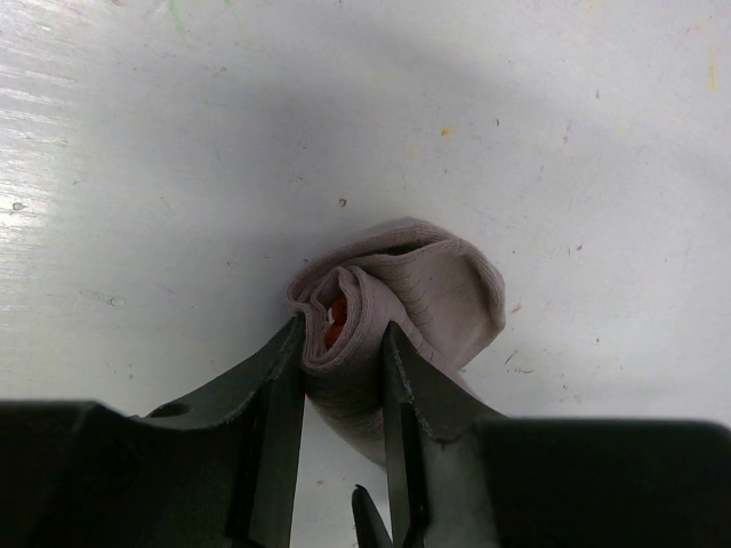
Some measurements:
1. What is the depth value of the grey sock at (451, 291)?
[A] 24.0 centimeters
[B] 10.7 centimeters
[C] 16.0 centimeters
C
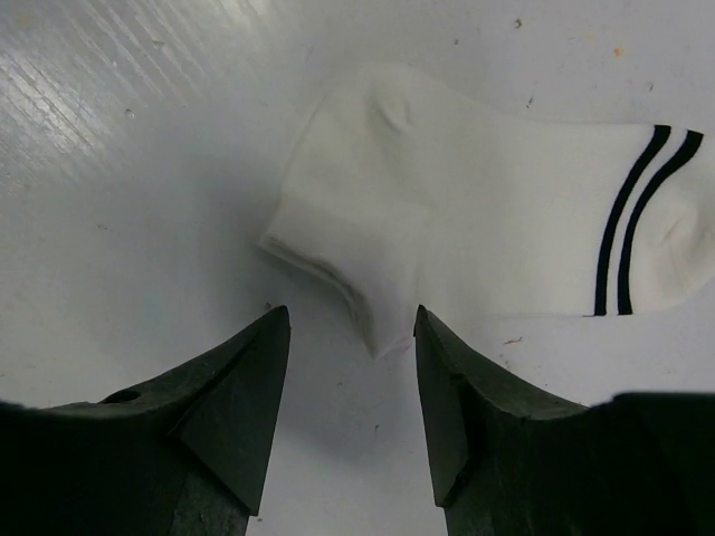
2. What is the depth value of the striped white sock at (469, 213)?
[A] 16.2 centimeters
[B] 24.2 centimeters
A
